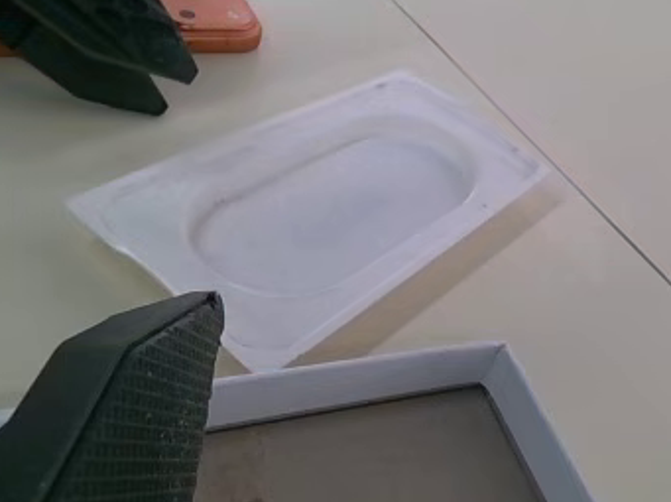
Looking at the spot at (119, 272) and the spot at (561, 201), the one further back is the spot at (561, 201).
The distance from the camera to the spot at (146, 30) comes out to 272mm.
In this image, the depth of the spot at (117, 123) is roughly 295mm.
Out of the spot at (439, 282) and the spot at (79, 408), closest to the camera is the spot at (79, 408).
